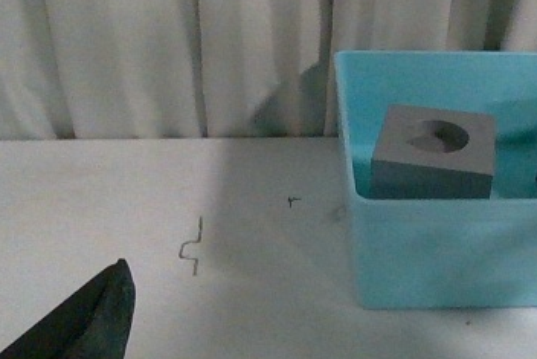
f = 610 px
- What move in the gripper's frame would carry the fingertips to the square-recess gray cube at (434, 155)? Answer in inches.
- Go 3.1 inches right, 6.2 inches down and 11.7 inches forward.
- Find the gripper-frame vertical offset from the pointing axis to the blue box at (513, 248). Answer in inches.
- The gripper's vertical error to the blue box at (513, 248), expressed in its own frame, is 7.5 inches down.
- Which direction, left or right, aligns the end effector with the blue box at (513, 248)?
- Easy: right.
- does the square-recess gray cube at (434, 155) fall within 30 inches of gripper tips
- yes
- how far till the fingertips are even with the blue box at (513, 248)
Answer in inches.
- It's 9.2 inches.
